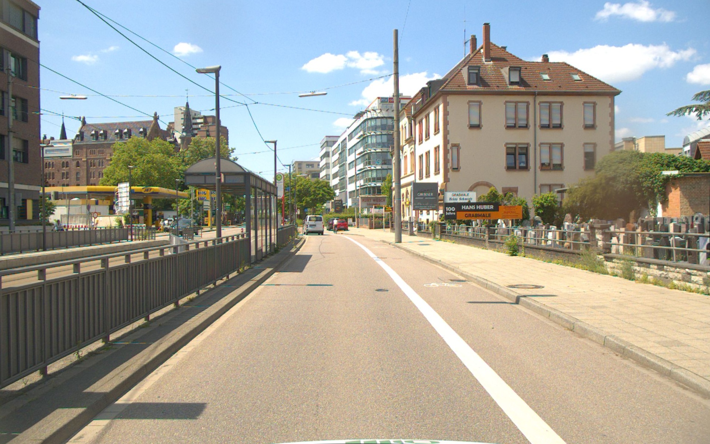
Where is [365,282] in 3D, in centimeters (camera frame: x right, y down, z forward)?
(10, 146, 1427)

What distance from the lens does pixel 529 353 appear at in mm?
6896

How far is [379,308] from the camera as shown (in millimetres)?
10100

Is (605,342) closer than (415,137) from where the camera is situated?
Yes

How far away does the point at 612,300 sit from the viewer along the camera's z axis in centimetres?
1003

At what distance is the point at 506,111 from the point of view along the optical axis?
164 feet

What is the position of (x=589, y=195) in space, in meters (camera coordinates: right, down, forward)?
(14.03, -1.37, 36.69)

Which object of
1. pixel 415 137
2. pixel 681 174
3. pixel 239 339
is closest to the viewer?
pixel 239 339

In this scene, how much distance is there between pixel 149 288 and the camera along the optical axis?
26.5 feet

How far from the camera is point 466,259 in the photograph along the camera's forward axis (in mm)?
19867

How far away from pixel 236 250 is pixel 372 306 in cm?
552

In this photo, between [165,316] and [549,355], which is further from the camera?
[165,316]

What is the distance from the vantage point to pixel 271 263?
1808cm

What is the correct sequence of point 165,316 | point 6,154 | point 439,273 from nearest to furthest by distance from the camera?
1. point 165,316
2. point 439,273
3. point 6,154

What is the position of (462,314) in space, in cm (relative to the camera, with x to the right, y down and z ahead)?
(162, 146, 951)

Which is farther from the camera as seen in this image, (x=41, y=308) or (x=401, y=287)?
(x=401, y=287)

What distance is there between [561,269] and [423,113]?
43289 millimetres

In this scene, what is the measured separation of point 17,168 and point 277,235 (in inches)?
1103

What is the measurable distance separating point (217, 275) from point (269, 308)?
9.74ft

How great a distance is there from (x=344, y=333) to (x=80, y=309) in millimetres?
3292

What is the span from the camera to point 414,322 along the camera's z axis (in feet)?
29.2

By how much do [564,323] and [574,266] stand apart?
7382mm

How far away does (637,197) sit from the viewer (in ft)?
116
